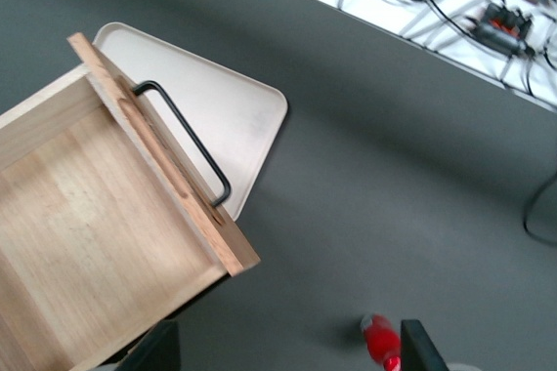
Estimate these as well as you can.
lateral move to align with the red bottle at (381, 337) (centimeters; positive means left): -11
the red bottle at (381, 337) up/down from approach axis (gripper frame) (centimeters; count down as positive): 20
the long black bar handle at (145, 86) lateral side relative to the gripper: left
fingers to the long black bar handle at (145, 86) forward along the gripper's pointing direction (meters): 0.29
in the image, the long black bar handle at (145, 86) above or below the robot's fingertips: above
